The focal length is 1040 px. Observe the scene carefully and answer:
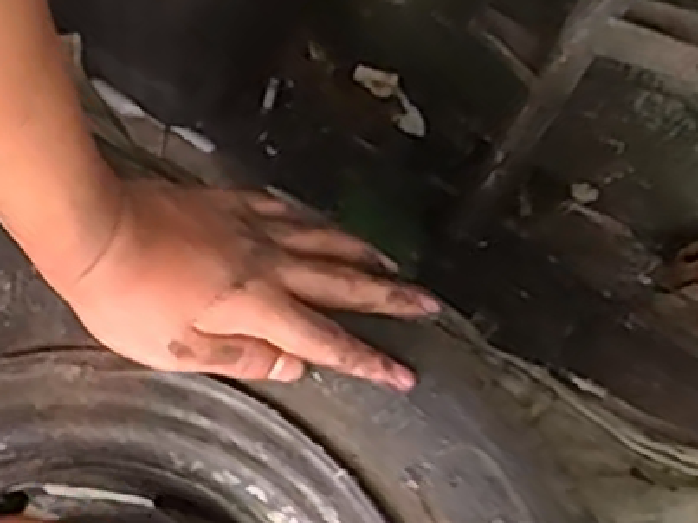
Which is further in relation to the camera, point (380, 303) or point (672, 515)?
point (672, 515)

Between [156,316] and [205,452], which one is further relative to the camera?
[205,452]

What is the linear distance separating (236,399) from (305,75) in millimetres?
833

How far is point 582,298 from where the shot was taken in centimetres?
110.4

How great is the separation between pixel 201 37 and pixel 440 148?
367 millimetres

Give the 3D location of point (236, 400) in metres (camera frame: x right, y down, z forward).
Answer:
(-0.051, 0.063, 0.471)

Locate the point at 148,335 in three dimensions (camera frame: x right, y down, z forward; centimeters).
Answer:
(-8.5, 3.1, 43.5)

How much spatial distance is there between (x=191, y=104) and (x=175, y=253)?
63.7 centimetres

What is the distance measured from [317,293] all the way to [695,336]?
30.58 inches

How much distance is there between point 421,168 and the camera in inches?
48.60

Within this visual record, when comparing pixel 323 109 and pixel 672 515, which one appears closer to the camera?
pixel 672 515

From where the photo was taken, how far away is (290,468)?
472 mm

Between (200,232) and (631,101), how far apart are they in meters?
0.78

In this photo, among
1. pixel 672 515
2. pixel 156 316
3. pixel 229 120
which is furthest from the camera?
pixel 229 120

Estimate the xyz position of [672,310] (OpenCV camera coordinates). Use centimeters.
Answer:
(33.2, 5.4, 116.5)

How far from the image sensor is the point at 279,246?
46.5 cm

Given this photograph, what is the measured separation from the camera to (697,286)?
3.855 ft

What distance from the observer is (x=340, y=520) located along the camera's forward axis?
1.528 ft

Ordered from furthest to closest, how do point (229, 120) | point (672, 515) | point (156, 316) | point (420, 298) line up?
point (229, 120) → point (672, 515) → point (420, 298) → point (156, 316)

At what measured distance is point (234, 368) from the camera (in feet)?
1.49

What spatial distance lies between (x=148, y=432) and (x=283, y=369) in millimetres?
79

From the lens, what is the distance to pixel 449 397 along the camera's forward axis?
47.4cm

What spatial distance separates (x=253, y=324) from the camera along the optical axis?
442mm
